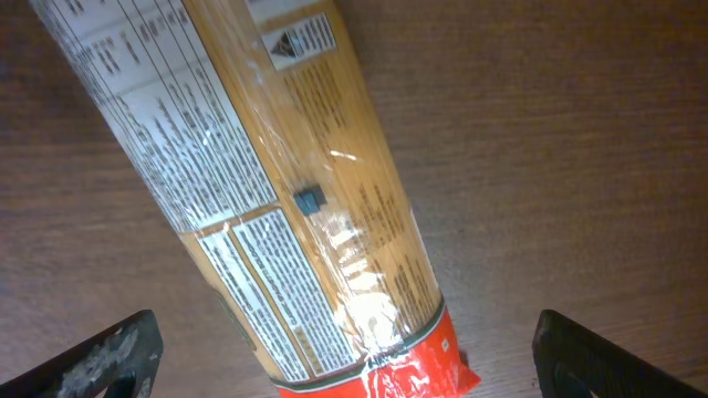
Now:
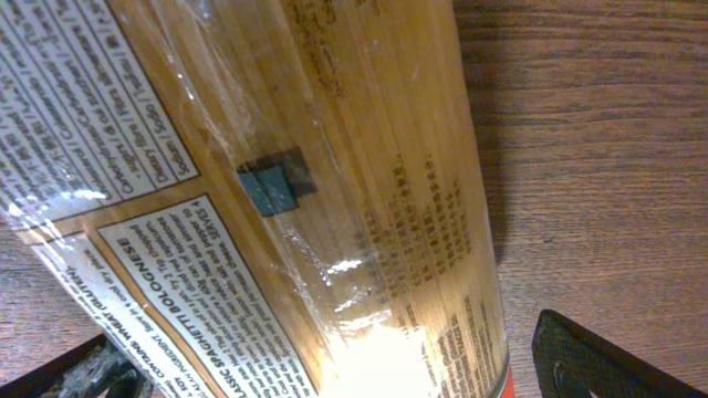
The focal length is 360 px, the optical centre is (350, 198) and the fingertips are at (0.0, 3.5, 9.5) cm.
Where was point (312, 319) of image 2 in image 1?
[328, 267]
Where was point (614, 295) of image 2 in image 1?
[511, 264]
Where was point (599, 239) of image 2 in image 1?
[491, 227]
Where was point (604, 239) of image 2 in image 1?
[495, 227]
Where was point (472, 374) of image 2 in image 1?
[417, 302]
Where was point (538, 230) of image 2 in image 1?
[453, 224]
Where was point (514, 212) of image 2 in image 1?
[436, 213]
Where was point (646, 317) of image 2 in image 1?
[537, 278]
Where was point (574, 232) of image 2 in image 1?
[475, 224]
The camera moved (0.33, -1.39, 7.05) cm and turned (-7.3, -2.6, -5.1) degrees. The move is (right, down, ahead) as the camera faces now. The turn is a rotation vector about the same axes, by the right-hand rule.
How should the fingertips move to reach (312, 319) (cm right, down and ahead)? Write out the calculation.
Match in image 1: (328, 267)
Lens distortion: small
Without the rotation = (328, 267) rotated by (7.3, 2.6, 5.1) degrees = (341, 219)
Disparity in y = 219 - 319 = -100 px
Pixels from centre = 219 - 198 = 21 px
Depth = (focal length * move down - pixels from centre * move ahead) / disparity = (360 * (-1.39) - 21 * 7.05) / (-100) = (-500.4 - 148.05) / (-100) = -648.45 / (-100) = 6.5 cm
Right of the camera = (x - centre x) * depth / focal length = (312 - 350) * 6.5 / 360 = -0.7 cm
Down from the camera = (y - centre y) * depth / focal length = (319 - 198) * 6.5 / 360 = 2.2 cm
Offset = (right, down, depth) - fingertips = (-0.7, 2.2, 6.5) - (0.0, 3.5, 9.5) = (-0.7, -1.3, -3.0) cm
Is that point where the fingertips would close? no
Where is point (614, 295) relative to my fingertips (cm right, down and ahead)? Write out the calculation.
Match in image 1: (511, 264)
Lens distortion: small
Without the rotation = (511, 264) rotated by (7.3, 2.6, 5.1) degrees = (523, 233)
Disparity in x = 523 - 614 = -91 px
Pixels from centre = 523 - 350 = 173 px
Depth = (focal length * move right - pixels from centre * move ahead) / disparity = (360 * 0.33 - 173 * 7.05) / (-91) = (118.8 - 1219.65) / (-91) = -1100.85 / (-91) = 12.1 cm
Right of the camera = (x - centre x) * depth / focal length = (614 - 350) * 12.1 / 360 = 8.9 cm
Down from the camera = (y - centre y) * depth / focal length = (295 - 198) * 12.1 / 360 = 3.3 cm
Offset = (right, down, depth) - fingertips = (8.9, 3.3, 12.1) - (0.0, 3.5, 9.5) = (8.9, -0.2, 2.6) cm
Is that point where the fingertips would close? no
